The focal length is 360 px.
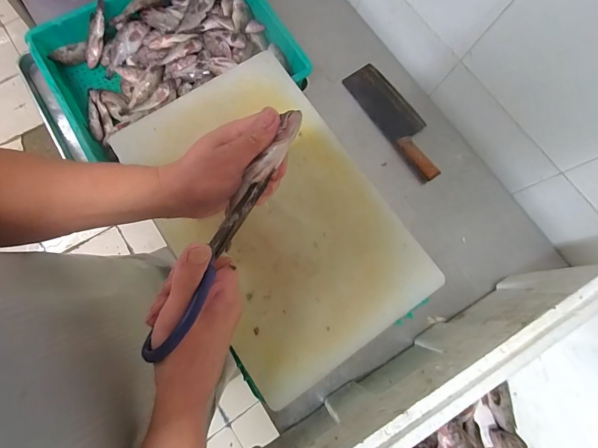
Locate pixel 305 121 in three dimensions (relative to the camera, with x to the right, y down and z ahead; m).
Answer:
(0.010, -0.206, 0.713)

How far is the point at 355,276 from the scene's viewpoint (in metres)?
0.658

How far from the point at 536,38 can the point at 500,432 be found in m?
0.722

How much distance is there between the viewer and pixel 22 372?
239mm

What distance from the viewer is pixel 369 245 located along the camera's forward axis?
2.204ft

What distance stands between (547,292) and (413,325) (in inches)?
10.04

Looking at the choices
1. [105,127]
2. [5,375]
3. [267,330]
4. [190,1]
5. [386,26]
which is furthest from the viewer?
[386,26]

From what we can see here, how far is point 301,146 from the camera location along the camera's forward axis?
710 mm

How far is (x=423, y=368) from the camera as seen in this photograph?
0.602 m

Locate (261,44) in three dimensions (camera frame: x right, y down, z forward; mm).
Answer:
(-92, -426, 820)

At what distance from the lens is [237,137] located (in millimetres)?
333

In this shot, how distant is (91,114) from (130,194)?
21.08 inches

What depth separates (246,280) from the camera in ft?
2.119

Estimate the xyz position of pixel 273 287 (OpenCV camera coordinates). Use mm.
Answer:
(-50, 114, 650)

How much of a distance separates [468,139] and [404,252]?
1.346 feet

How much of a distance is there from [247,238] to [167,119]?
11.36 inches

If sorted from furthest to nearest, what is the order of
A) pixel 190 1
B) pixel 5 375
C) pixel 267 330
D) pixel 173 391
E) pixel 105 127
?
pixel 190 1
pixel 105 127
pixel 267 330
pixel 173 391
pixel 5 375

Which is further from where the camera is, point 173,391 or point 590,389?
point 590,389

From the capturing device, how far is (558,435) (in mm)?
767

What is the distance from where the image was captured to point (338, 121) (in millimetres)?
877

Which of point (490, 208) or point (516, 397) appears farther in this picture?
point (490, 208)

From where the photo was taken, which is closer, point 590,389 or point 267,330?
point 267,330

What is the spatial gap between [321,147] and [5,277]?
56.3 centimetres
